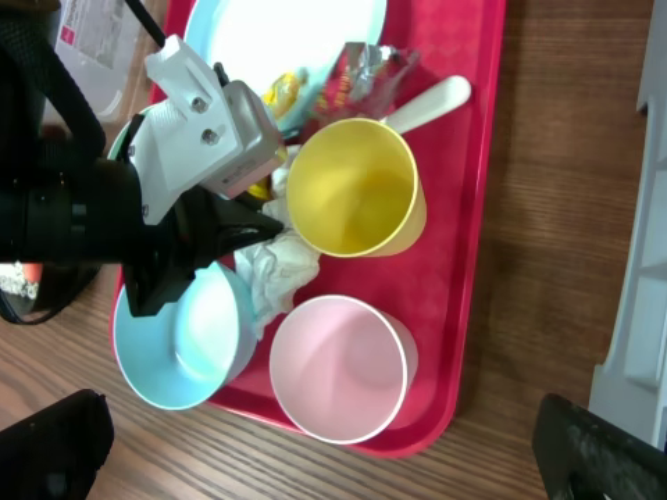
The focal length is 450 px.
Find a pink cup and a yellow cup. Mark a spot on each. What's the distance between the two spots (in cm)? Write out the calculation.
Pink cup: pixel (342, 352), depth ≈ 30.7 cm
Yellow cup: pixel (357, 207), depth ≈ 31.5 cm
Gap across the image ≈ 10.0 cm
Depth gap = 31.5 - 30.7 = 0.8 cm
Straight-line distance = sqrt(gap across the image^2 + depth gap^2) = sqrt(10.0^2 + 0.8^2) = 10.0 cm
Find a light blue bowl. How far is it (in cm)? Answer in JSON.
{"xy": [185, 349], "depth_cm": 38.0}
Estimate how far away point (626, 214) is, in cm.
26.3
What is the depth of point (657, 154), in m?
0.215
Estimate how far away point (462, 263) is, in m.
0.288
